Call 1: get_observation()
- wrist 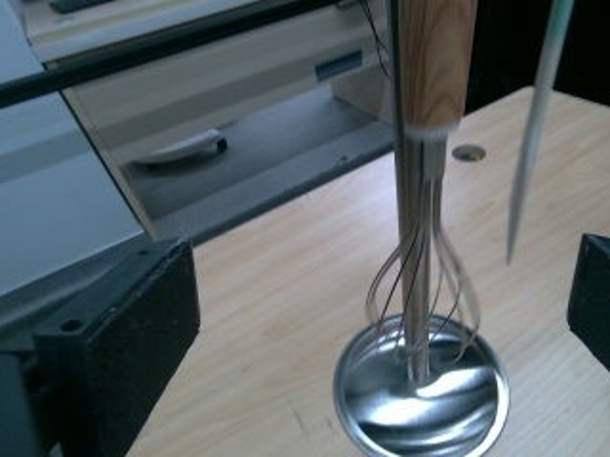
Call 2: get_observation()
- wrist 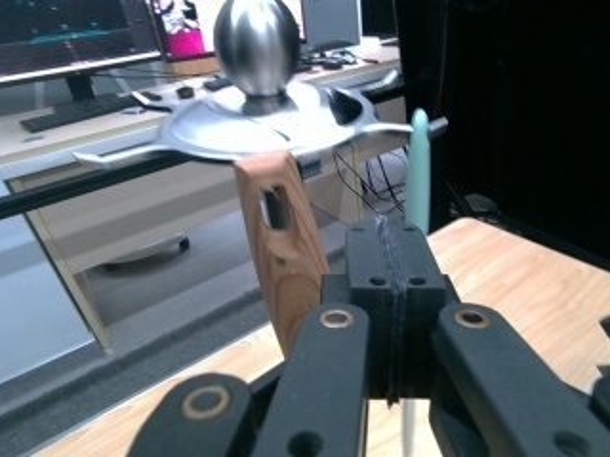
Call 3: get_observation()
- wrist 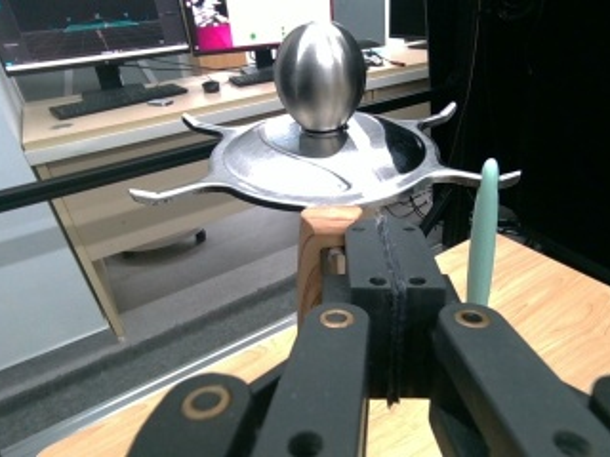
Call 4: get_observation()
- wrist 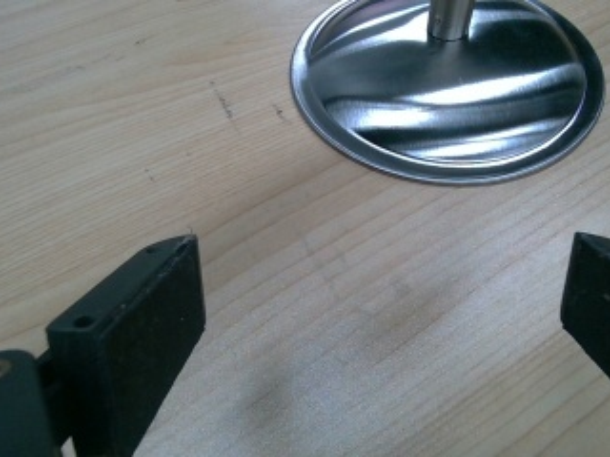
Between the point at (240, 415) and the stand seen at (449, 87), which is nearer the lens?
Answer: The point at (240, 415).
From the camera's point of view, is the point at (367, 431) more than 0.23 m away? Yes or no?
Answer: No.
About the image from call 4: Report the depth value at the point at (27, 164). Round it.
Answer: 0.2 m.
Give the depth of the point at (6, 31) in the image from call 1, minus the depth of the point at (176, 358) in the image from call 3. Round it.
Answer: -0.3 m.
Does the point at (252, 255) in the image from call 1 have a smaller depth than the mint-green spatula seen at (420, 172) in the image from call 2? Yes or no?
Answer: No.
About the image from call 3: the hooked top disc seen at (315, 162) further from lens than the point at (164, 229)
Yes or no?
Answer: No.
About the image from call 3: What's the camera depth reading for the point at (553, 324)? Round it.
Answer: 0.6 m.
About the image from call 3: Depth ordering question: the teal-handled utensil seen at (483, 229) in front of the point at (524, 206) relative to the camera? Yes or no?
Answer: Yes.
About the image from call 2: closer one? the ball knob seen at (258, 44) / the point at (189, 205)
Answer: The ball knob seen at (258, 44).
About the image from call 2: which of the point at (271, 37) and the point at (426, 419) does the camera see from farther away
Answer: The point at (426, 419).
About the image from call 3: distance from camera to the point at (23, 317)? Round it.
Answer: 1.3 m.
